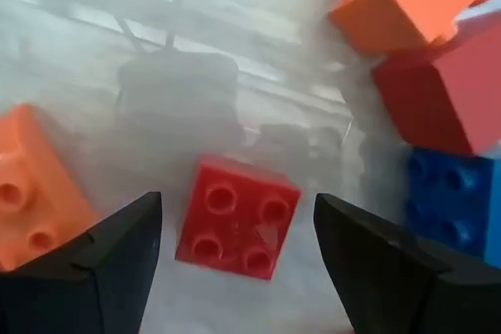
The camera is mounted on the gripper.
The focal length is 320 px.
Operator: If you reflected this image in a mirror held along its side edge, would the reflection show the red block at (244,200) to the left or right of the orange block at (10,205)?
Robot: Left.
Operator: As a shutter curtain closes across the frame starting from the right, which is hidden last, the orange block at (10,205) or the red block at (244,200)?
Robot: The orange block.
